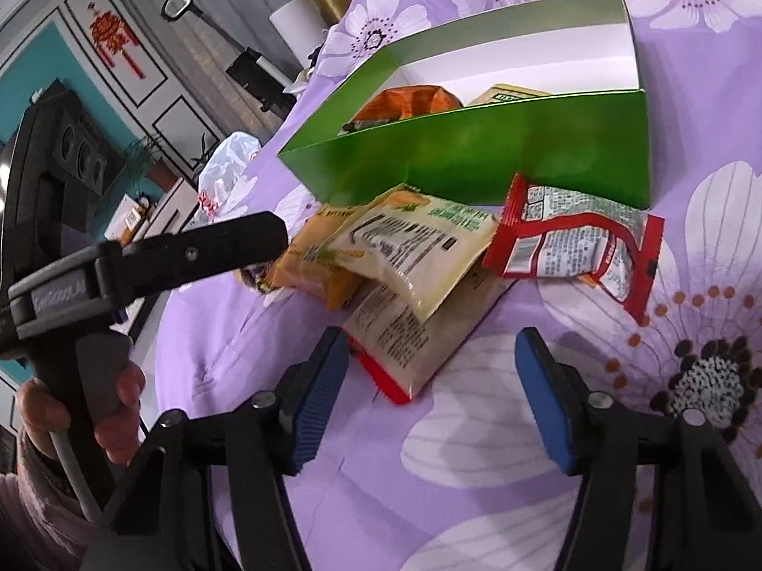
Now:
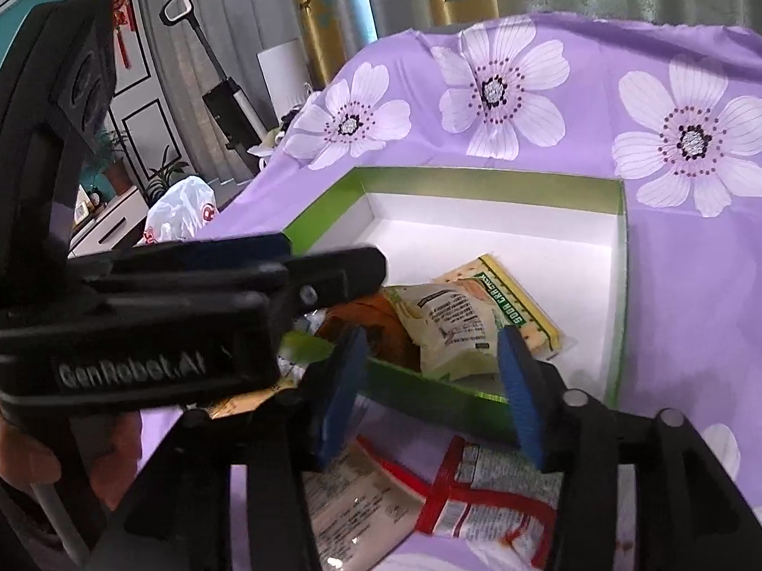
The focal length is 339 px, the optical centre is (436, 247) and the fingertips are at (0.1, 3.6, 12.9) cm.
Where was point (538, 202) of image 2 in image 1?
[548, 28]
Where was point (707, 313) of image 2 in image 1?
[733, 103]
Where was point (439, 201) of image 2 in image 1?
[464, 52]
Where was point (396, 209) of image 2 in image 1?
[428, 72]
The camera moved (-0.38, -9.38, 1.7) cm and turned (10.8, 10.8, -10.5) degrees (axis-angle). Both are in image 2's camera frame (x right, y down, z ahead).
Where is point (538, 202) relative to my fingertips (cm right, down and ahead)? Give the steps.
In image 1: (548, 28)
Lens distortion: too large to triangulate
Depth: about 28.3 cm
Right of the camera: about 8.9 cm
Down from the camera: about -4.0 cm
From the fingertips = (right, down, depth) - fingertips = (8.9, -4.0, 28.3) - (0.1, 3.6, 12.9) = (8.8, -7.6, 15.4) cm
Between the fingers? no
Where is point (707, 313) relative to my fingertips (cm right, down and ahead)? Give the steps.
In image 1: (733, 103)
Lens distortion: too large to triangulate
Depth: about 19.4 cm
Right of the camera: about 20.9 cm
Down from the camera: about 5.1 cm
From the fingertips = (right, down, depth) - fingertips = (20.9, 5.1, 19.4) - (0.1, 3.6, 12.9) = (20.8, 1.5, 6.5) cm
Between the fingers? no
